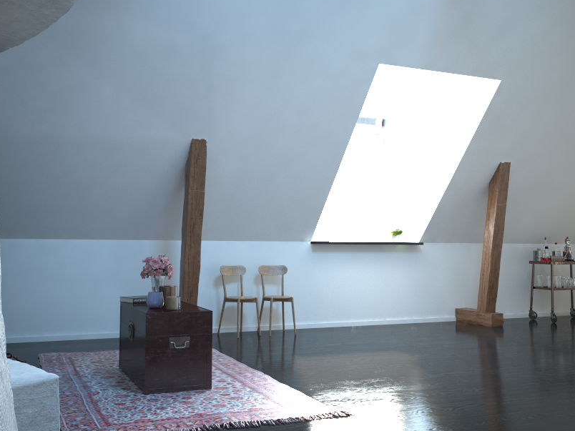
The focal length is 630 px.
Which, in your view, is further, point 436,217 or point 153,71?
point 436,217

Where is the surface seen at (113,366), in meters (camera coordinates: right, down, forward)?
(-1.29, 1.12, 4.69)

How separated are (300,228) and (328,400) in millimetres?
3271

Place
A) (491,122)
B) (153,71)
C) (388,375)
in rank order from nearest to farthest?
1. (388,375)
2. (153,71)
3. (491,122)

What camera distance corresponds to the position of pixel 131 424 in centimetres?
317

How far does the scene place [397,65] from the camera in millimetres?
5926

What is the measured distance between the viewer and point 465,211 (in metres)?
7.56

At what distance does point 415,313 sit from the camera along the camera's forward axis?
24.9 feet

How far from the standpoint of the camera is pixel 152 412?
3408mm

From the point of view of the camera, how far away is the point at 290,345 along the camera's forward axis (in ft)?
18.9

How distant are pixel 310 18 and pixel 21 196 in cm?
296

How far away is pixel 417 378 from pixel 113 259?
10.5 ft

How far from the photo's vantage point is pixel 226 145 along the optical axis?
5.88 meters

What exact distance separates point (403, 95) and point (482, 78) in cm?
98

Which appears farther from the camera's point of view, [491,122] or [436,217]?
[436,217]

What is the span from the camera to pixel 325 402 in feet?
12.2

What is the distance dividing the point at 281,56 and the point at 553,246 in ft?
16.5

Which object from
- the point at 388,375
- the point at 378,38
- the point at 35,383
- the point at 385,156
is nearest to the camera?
the point at 35,383

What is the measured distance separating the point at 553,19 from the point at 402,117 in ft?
7.05

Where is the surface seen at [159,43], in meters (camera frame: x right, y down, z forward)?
(-1.03, -1.38, 5.05)

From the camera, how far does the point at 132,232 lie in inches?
243

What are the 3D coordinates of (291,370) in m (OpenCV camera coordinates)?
(0.03, 1.13, 4.62)

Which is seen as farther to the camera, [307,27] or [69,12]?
[307,27]
